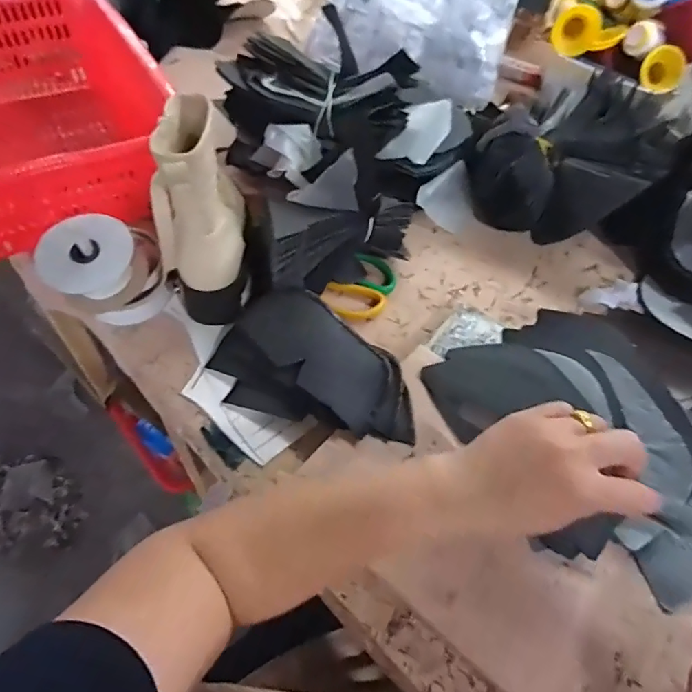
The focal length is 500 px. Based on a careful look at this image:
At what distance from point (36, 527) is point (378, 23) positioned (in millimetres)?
1214

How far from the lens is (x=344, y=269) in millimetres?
587

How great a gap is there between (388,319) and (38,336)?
1.088 meters

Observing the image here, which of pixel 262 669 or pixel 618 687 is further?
pixel 262 669

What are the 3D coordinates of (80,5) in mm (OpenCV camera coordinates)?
(-385, -495, 729)

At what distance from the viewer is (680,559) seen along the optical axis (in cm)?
41.3

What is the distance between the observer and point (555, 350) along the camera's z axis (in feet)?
1.688

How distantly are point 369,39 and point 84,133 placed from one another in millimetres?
460

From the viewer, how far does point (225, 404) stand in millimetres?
505

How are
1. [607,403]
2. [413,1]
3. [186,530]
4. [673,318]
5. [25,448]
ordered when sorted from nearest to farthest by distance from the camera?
[186,530] → [607,403] → [673,318] → [413,1] → [25,448]

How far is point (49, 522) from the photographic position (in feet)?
3.691

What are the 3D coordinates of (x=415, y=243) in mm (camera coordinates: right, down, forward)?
(90, -132, 650)

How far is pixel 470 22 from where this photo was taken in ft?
2.486

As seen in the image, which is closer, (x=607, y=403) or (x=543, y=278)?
(x=607, y=403)

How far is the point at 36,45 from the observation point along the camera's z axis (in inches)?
29.31

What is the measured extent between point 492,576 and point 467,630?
0.045 metres

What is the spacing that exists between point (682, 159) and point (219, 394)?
60.8 centimetres

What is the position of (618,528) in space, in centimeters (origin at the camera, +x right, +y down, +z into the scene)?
(23.3, 15.6, 42.8)

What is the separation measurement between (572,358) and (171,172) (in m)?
0.413

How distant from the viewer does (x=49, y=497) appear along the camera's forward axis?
114.2 cm

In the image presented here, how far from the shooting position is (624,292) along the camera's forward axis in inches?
23.98

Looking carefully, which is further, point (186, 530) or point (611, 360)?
point (611, 360)

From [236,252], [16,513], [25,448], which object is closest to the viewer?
[236,252]
